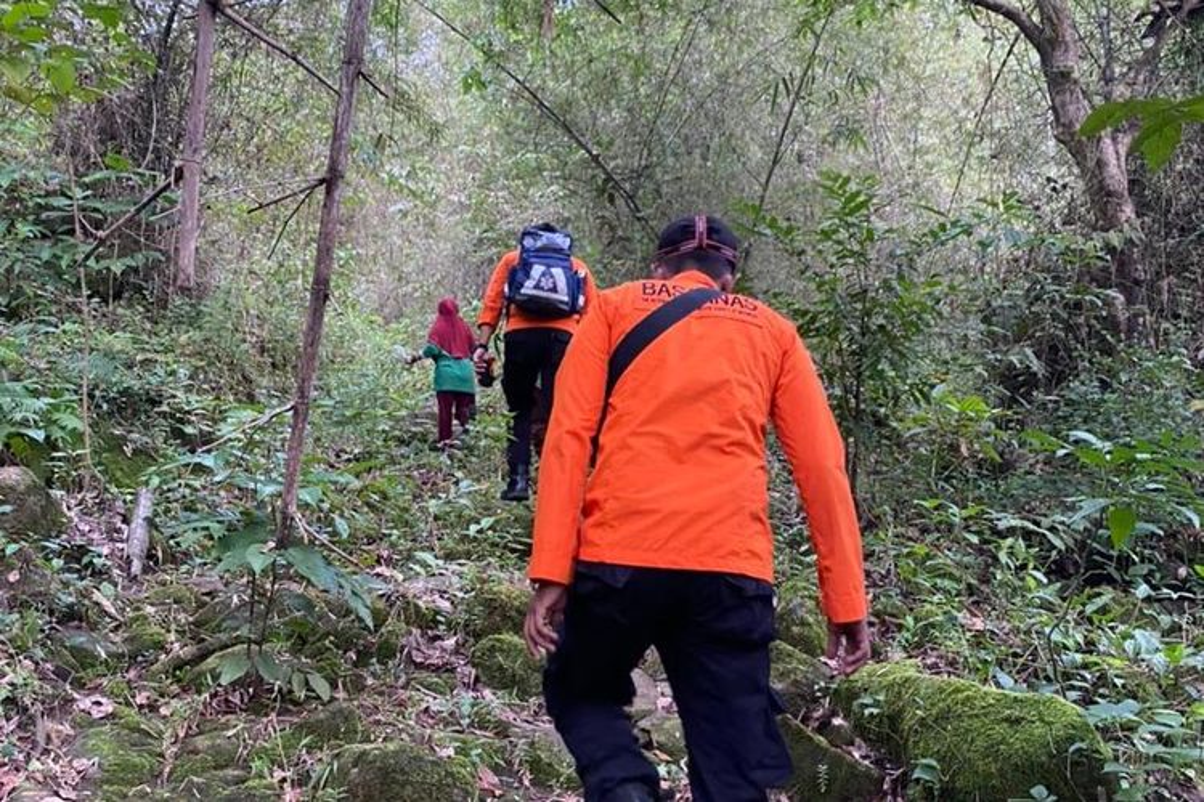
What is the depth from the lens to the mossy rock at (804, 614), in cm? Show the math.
Edge pixels: (801, 580), (801, 651)
Physical size across the line of sight ≈ 33.6 cm
Apparent size = 651 − 580 = 71 px
Focal length ≈ 1010 px
Distance = focal length × physical size / apparent size = 1010 × 33.6 / 71 = 478.0 cm
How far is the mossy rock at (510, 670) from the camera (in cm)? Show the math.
Edge pixels: (471, 665), (541, 665)
Physical size across the line of sight ≈ 29.8 cm
Apparent size = 541 − 471 = 70 px
Distance = focal length × physical size / apparent size = 1010 × 29.8 / 70 = 430.0 cm
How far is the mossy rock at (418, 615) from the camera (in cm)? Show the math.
Edge pixels: (400, 610), (441, 621)
Physical size across the line of sight ≈ 19.9 cm
Apparent size = √((441 − 400)² + (621 − 610)²) = 42 px
Distance = focal length × physical size / apparent size = 1010 × 19.9 / 42 = 478.5 cm
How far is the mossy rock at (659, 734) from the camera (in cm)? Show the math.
Edge pixels: (640, 737), (683, 737)
Physical size across the line of sight ≈ 16.6 cm
Apparent size = 683 − 640 = 43 px
Distance = focal length × physical size / apparent size = 1010 × 16.6 / 43 = 389.9 cm
